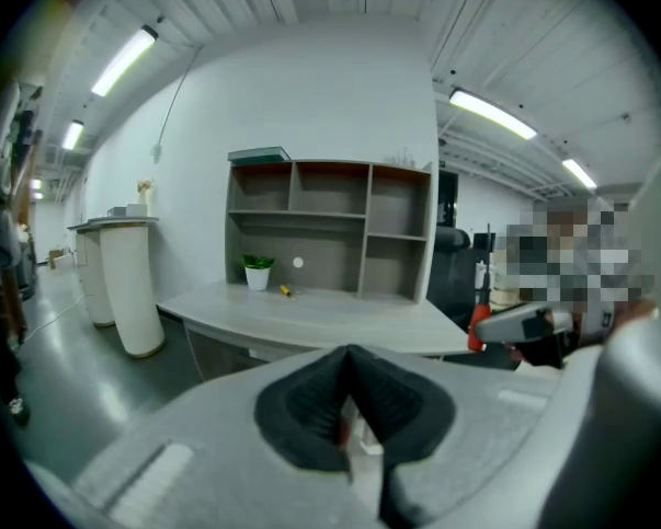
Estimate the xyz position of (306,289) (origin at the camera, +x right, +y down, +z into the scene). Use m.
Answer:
(-0.114, 0.119, 0.770)

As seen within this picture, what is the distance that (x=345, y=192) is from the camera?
730mm

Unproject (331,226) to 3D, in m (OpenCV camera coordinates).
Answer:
(0.004, -0.179, 0.759)

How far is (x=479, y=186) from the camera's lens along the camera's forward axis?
255.1 centimetres

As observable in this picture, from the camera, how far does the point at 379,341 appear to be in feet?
1.287

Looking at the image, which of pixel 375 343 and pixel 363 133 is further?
pixel 363 133

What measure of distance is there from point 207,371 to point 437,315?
3.177 feet

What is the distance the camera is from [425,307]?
617 mm

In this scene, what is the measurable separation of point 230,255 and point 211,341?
0.399 m

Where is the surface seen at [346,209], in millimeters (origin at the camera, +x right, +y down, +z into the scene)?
(75, -255, 742)

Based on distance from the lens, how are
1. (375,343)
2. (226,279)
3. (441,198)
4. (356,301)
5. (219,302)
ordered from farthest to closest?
(441,198), (226,279), (356,301), (219,302), (375,343)

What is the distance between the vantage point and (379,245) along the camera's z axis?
0.752 metres

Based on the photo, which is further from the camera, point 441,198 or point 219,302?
point 441,198

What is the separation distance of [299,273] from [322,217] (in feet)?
0.975

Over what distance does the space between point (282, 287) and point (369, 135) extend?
83.8cm

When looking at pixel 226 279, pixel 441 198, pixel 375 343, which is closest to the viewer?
pixel 375 343

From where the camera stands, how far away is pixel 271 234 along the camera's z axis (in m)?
0.801

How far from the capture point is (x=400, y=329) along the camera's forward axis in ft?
1.476

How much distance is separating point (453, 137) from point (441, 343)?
9.530ft

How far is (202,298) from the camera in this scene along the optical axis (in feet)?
1.796

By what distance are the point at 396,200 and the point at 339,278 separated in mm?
458

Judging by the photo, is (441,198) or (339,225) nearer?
(339,225)

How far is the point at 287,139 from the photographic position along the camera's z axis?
2.359 ft
